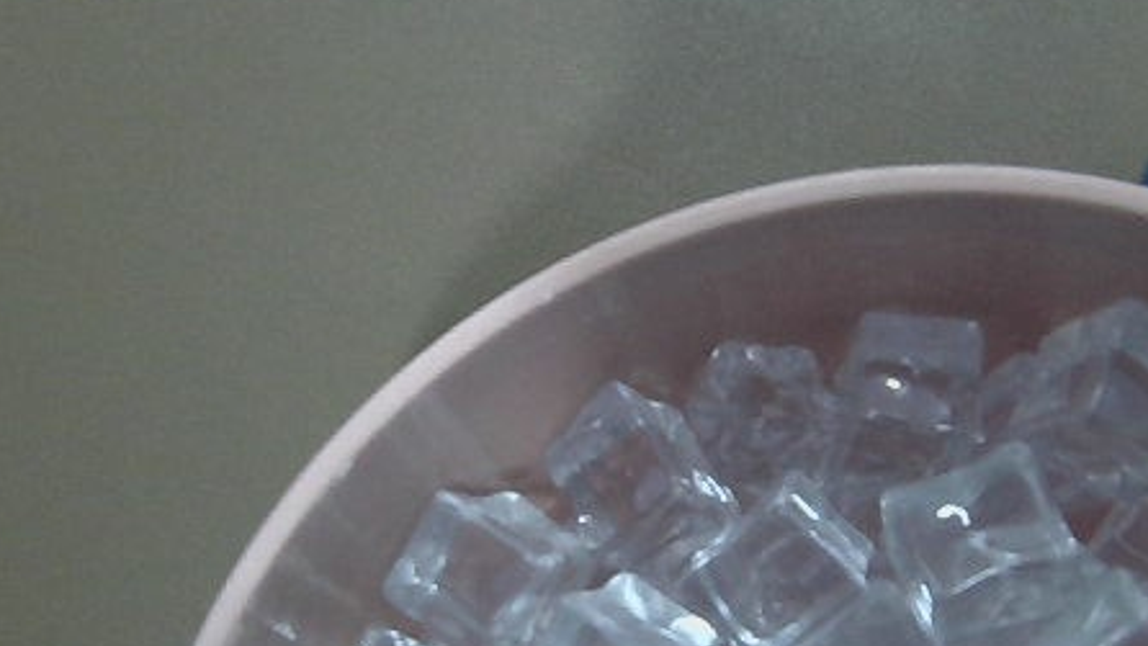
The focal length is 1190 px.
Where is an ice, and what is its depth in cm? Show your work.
Pixel: (477, 575)
Opposite edges: (435, 639), (534, 507)
Size in pixels = sqrt((534 - 435)^2 + (639 - 507)^2) = 165 px
Physical size: about 2.6 cm
Distance = focal length * physical size / size in pixels = 1190 * 2.6 / 165 = 18.8 cm
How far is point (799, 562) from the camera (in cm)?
19.0
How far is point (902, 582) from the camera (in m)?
0.18
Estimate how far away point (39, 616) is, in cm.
24.0
